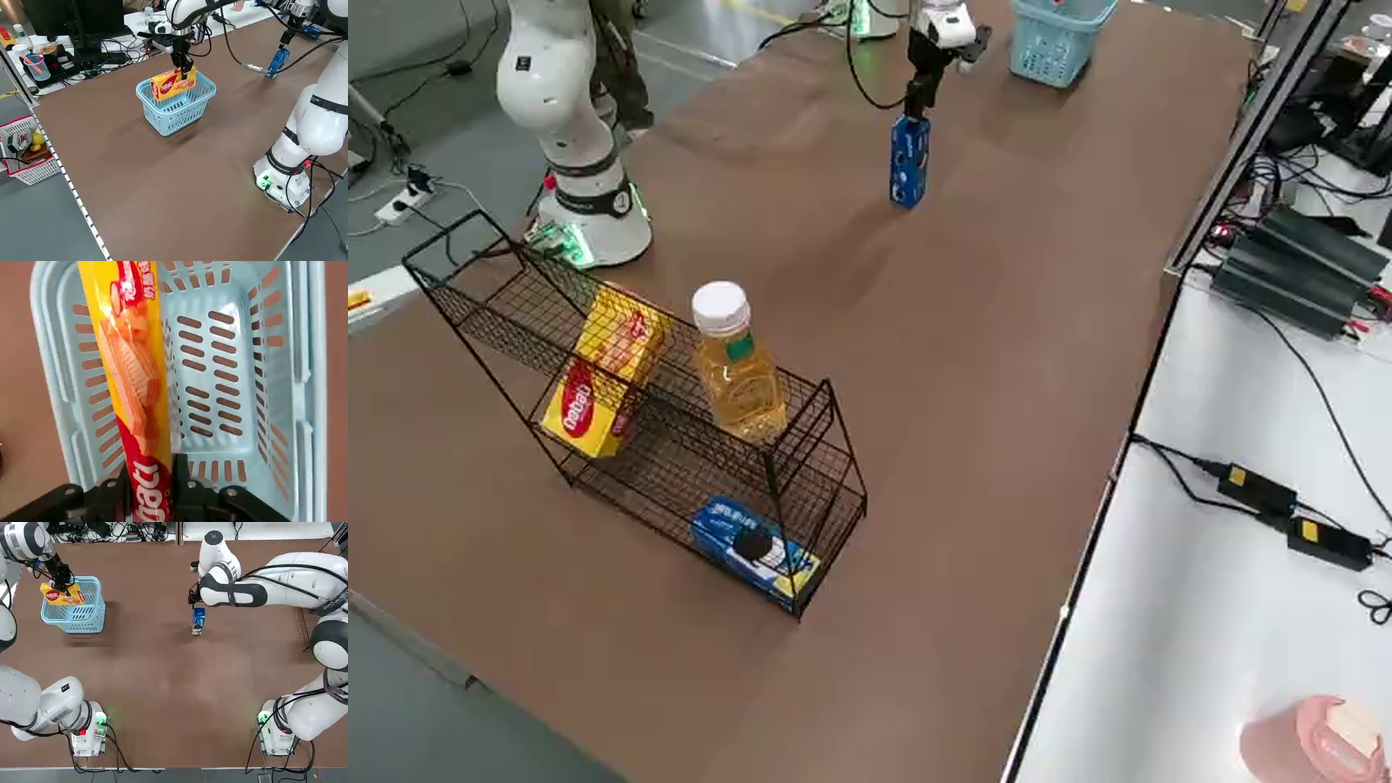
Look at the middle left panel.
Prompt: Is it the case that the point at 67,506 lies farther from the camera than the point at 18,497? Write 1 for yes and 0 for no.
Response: 0

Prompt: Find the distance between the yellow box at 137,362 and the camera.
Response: Close to 8.4 cm.

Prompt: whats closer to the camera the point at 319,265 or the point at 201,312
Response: Going with the point at 319,265.

